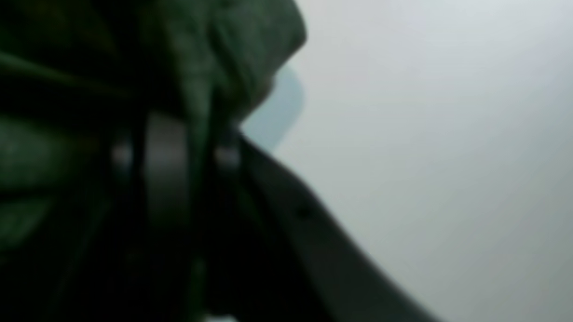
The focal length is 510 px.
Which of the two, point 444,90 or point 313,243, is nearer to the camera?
point 313,243

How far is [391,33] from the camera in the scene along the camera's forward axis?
0.446ft

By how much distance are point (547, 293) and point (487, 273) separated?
0.045 ft

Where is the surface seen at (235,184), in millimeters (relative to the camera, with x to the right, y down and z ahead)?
(-9, 4, 91)

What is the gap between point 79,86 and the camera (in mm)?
110

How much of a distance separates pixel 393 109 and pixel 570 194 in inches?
1.76

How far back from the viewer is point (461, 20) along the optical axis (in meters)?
0.137

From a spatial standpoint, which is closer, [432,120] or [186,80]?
[186,80]

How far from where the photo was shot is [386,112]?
133mm

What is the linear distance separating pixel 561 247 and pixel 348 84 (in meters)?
0.062

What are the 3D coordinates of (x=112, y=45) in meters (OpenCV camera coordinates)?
(-0.039, -0.026, 0.110)

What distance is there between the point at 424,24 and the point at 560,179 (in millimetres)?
49

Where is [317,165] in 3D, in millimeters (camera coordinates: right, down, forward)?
(7, 1, 129)

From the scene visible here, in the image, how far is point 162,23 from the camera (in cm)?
9.7

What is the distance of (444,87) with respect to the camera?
0.134 meters

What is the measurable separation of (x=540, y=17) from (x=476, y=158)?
1.54 inches

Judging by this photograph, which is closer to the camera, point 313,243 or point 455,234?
point 313,243

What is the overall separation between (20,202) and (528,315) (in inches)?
4.73

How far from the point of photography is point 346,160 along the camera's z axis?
0.427 ft

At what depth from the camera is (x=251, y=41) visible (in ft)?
0.346

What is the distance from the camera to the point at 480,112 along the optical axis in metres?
0.134
